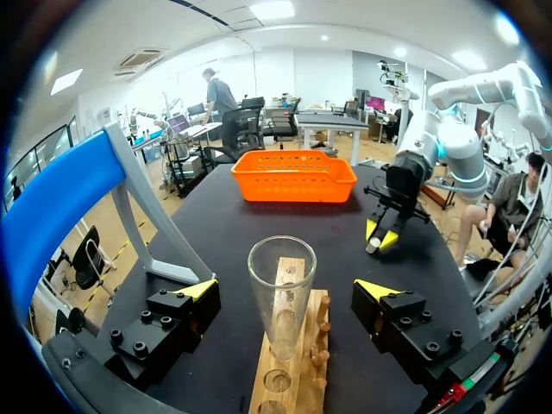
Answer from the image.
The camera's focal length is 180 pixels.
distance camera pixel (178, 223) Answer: approx. 39.8 cm
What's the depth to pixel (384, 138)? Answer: approx. 398.2 cm
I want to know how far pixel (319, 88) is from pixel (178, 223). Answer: approx. 513.0 cm
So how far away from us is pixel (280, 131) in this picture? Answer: approx. 231.1 cm
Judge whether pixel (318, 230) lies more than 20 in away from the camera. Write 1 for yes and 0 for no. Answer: 0
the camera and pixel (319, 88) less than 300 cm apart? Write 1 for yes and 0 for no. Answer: 0
